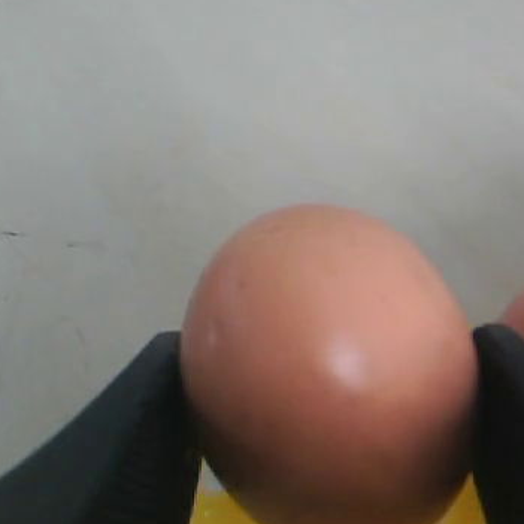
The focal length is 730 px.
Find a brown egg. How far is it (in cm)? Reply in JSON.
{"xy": [329, 357], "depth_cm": 9.0}
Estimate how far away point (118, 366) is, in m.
0.24
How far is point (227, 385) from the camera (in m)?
0.09
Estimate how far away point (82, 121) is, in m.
0.37
